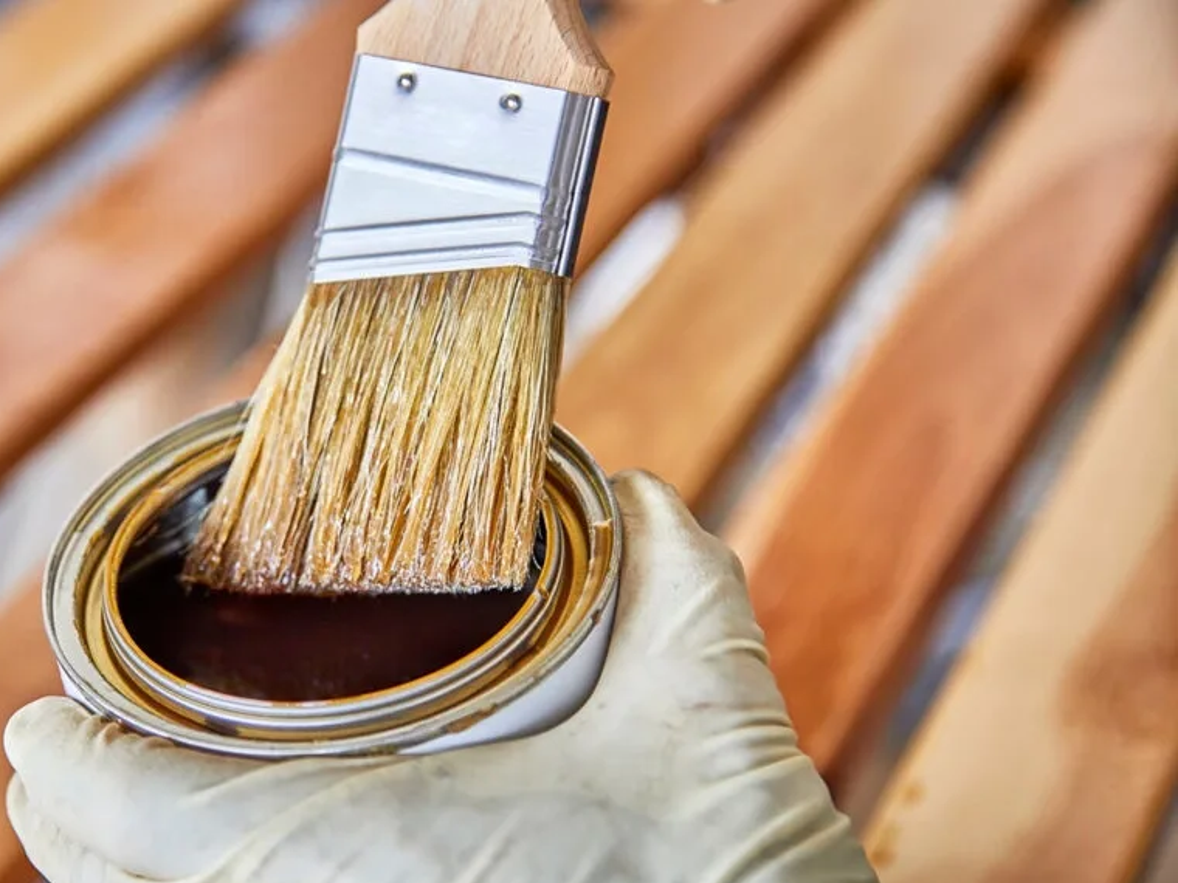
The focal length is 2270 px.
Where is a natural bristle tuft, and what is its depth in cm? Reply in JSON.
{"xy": [396, 440], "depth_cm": 39.3}
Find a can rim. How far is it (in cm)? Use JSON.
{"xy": [343, 718], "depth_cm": 35.5}
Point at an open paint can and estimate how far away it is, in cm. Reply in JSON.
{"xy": [320, 639], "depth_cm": 40.5}
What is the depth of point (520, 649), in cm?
36.5
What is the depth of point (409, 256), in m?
0.382
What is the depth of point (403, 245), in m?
0.381
